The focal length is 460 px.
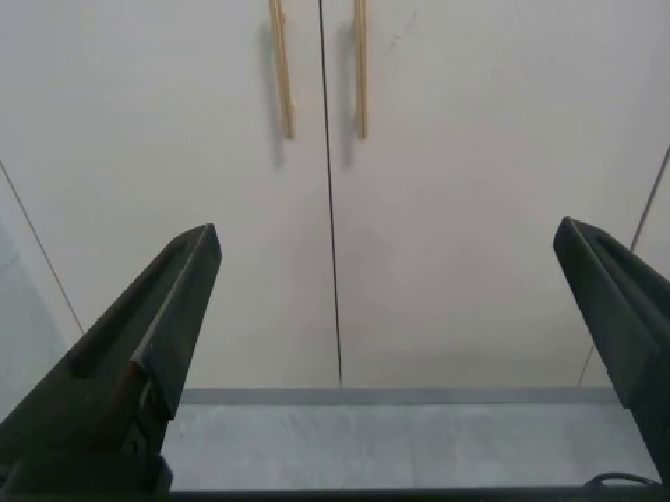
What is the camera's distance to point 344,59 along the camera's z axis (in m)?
0.478

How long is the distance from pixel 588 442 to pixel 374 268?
1.680 feet

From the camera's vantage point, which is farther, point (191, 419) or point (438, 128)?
point (191, 419)

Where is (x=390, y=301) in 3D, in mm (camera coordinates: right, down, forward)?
(82, 74, 658)

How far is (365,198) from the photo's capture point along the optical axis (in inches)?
22.34

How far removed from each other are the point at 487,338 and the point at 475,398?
0.591ft

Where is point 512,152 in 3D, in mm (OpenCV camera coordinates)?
(211, -116, 527)

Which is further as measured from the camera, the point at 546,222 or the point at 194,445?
the point at 194,445

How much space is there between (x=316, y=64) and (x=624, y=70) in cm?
33.1

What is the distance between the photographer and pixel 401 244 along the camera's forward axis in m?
0.604

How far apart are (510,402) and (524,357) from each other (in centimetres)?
15.3

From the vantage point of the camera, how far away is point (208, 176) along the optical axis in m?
0.558

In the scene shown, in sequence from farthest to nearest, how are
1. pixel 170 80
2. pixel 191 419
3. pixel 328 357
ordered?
pixel 191 419 > pixel 328 357 > pixel 170 80

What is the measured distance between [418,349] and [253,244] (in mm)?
306

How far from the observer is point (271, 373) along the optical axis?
747mm

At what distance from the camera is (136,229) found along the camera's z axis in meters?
0.603

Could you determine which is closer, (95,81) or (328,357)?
(95,81)

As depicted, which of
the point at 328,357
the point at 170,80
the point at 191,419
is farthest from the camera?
the point at 191,419

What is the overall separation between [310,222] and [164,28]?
266 mm

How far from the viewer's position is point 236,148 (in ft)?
1.764

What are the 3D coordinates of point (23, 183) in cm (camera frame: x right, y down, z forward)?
(-38.3, -8.3, 57.4)

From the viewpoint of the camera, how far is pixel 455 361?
2.372 feet

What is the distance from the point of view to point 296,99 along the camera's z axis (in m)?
0.504
